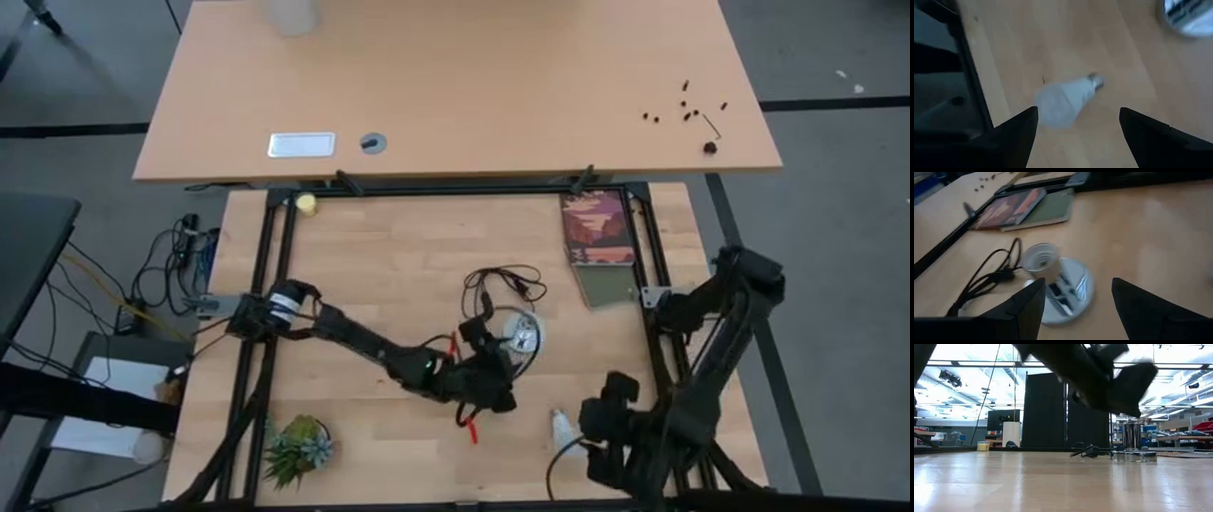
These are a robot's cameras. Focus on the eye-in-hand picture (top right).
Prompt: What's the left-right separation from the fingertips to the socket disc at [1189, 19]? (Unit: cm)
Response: right 16.7cm

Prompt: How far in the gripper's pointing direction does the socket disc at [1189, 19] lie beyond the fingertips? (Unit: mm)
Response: 135mm

